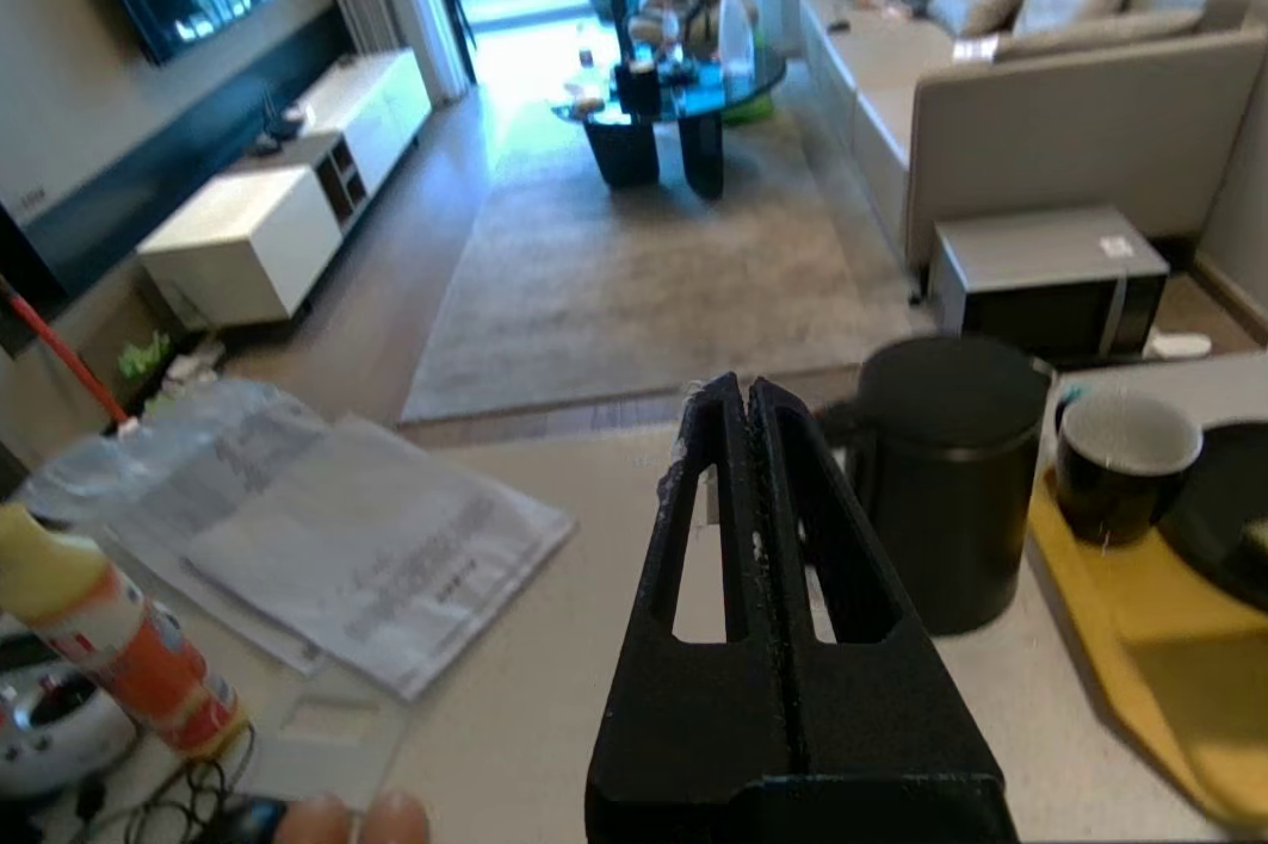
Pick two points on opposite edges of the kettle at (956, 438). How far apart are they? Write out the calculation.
Real size ≈ 17.9 cm
Endpoints: (906, 340), (1019, 562)
Size in the image = √((1019 - 906)² + (562 - 340)²) = 249 px
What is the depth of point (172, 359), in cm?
251.3
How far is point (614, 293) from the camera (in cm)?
247.1
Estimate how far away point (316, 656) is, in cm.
62.8
